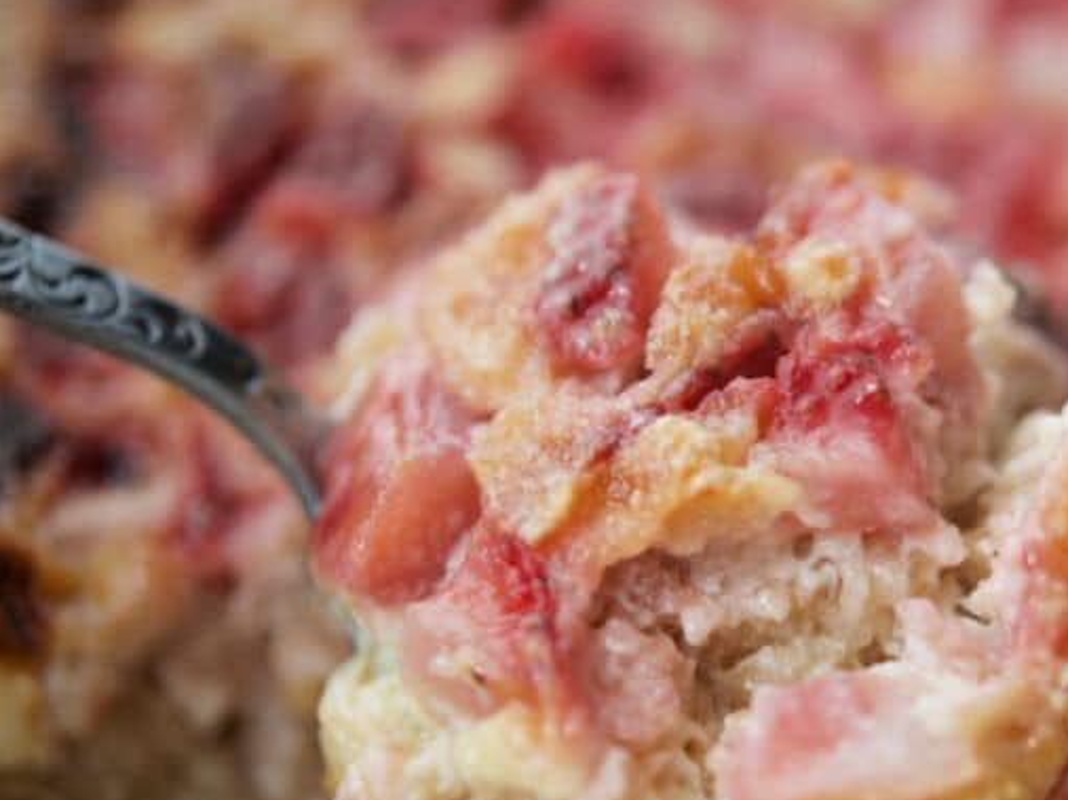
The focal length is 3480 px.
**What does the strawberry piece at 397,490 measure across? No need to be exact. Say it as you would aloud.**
Twelve millimetres

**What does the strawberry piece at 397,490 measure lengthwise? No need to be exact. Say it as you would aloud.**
Eighteen millimetres

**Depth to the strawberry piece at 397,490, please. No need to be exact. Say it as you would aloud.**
Two hundred sixty-two millimetres

